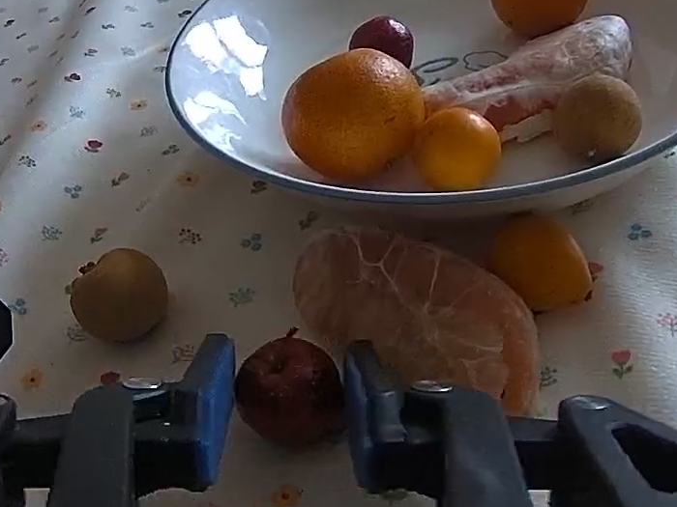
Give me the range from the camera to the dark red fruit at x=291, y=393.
About 132mm.
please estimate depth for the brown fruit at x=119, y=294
About 195mm.
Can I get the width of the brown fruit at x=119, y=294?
About 29mm.
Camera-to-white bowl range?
About 273mm.
